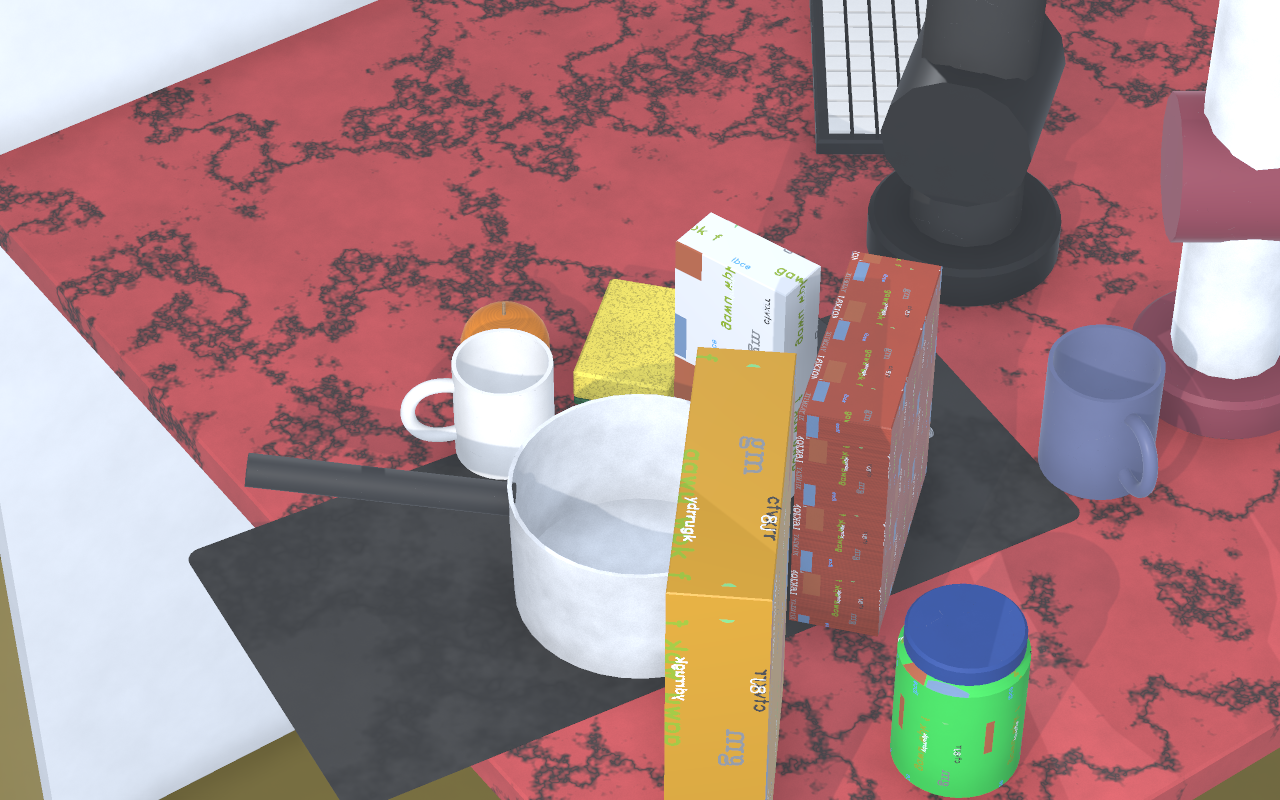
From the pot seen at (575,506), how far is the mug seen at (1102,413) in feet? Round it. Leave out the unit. 1
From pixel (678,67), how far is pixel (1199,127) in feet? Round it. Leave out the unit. 2
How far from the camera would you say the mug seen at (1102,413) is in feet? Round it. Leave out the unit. 8
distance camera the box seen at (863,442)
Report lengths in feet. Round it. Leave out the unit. 7
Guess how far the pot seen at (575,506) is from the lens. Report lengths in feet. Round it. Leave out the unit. 8
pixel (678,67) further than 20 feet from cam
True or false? False
